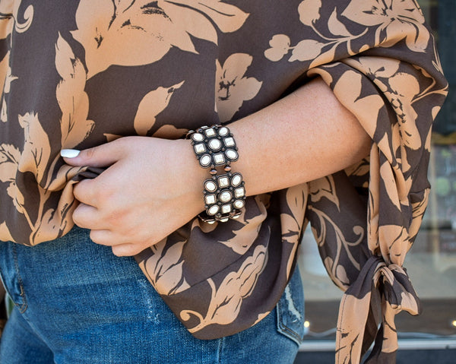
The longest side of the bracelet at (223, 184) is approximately 7 cm.
